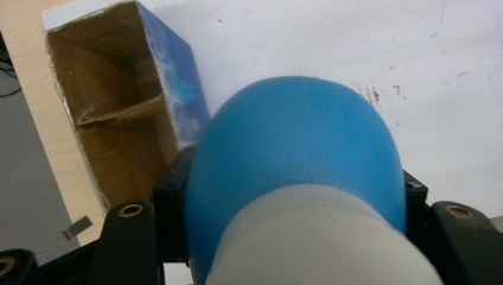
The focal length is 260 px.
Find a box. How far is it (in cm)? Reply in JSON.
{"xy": [122, 64], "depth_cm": 37.3}
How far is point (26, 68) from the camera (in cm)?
43.8
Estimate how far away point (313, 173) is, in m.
0.075
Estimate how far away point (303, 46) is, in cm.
39.4
